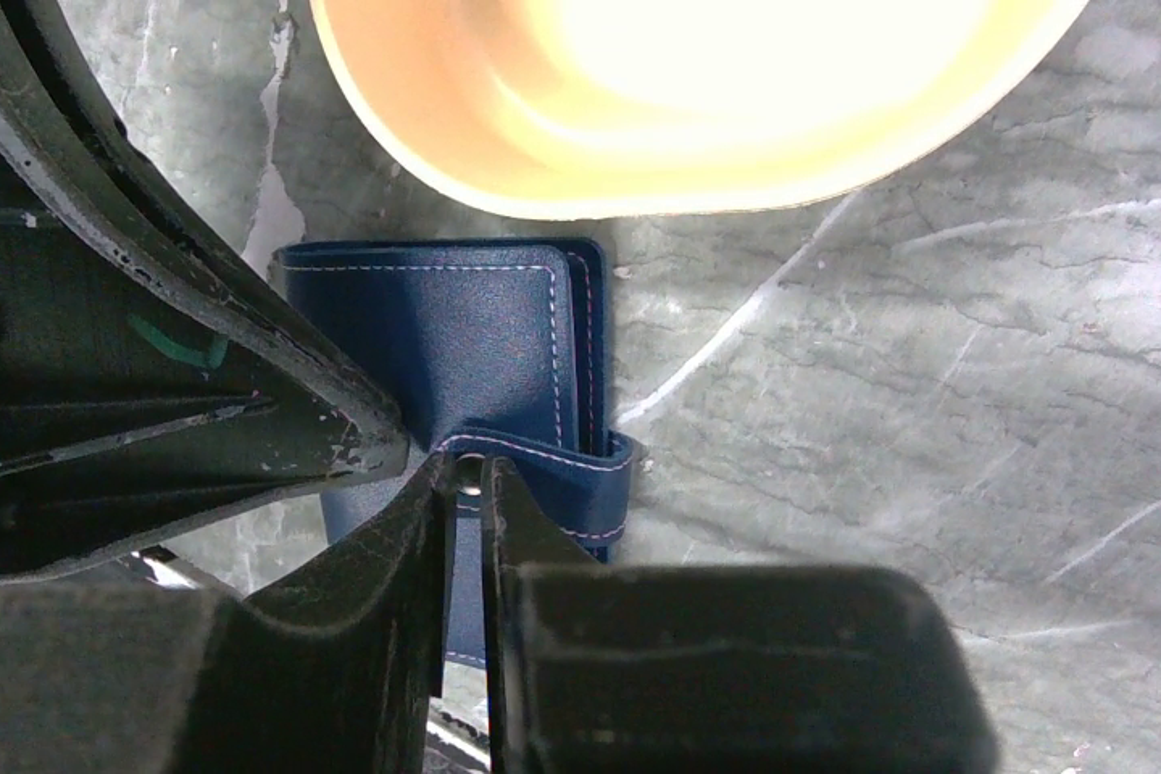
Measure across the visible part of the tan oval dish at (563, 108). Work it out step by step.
True span ≈ 8.4 cm
Edge pixels: (355, 109), (986, 109)
Span in the image = 986 − 355 = 631 px
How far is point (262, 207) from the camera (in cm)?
17.8
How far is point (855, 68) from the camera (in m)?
0.12
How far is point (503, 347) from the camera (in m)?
0.15
